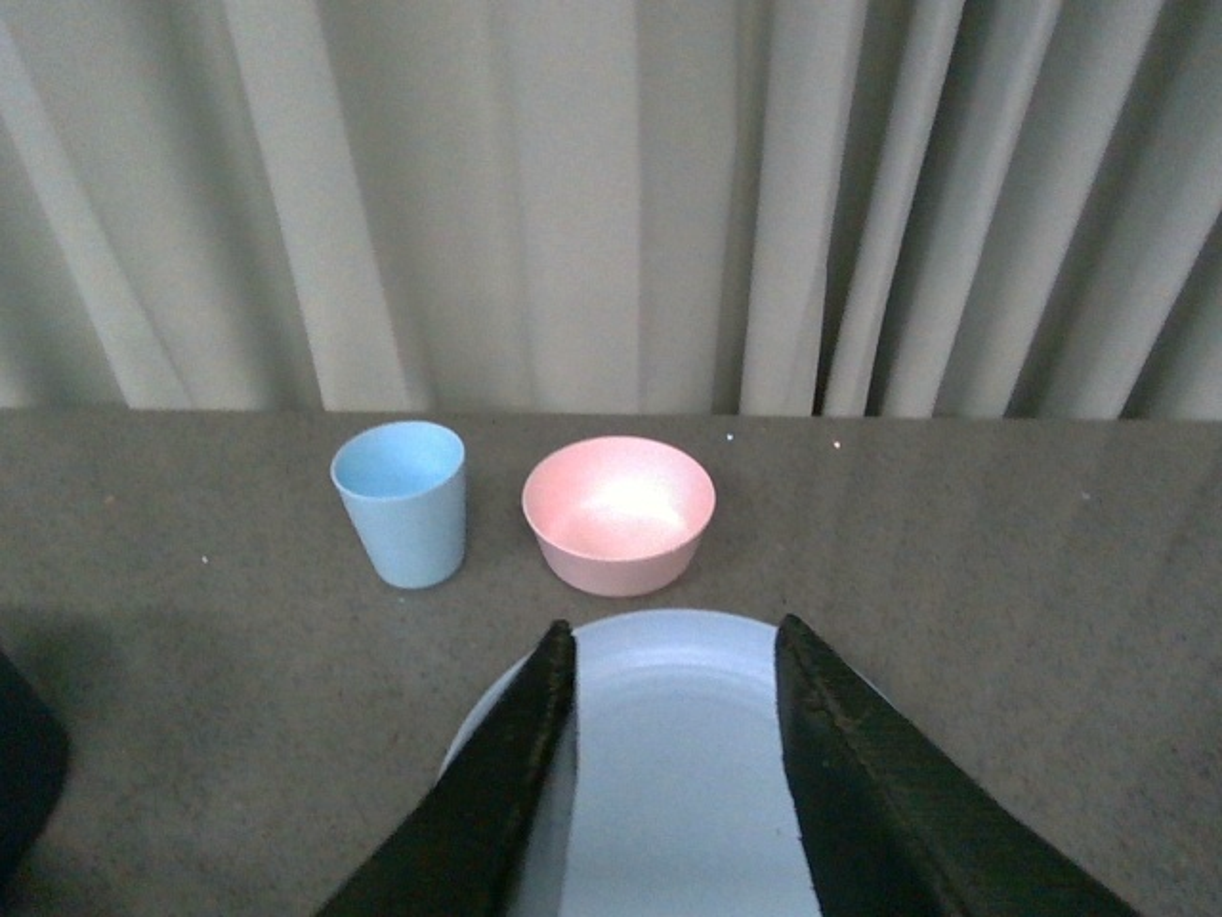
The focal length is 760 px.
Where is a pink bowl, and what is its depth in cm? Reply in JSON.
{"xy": [617, 507], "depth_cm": 53.3}
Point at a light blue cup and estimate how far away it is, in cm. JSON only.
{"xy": [401, 472], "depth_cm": 48.6}
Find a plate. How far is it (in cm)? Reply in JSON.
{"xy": [684, 822], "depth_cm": 34.7}
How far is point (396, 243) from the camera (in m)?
0.56
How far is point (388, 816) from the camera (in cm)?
35.8
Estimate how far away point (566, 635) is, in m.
0.10
